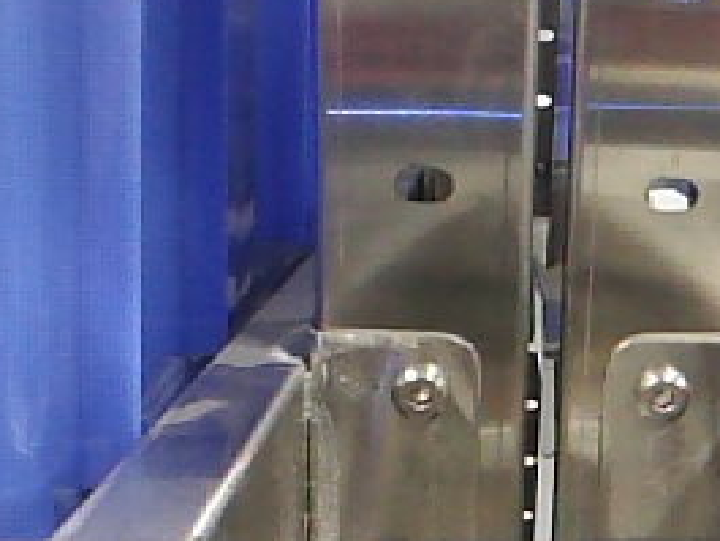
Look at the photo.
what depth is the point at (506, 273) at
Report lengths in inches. ~12.2 in.
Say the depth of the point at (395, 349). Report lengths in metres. ~0.319 m.
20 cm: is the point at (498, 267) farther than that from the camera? Yes.
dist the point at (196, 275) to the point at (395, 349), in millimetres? ~50 mm.
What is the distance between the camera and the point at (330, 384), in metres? ~0.322 m.
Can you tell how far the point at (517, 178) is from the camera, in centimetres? ~30.2 cm.
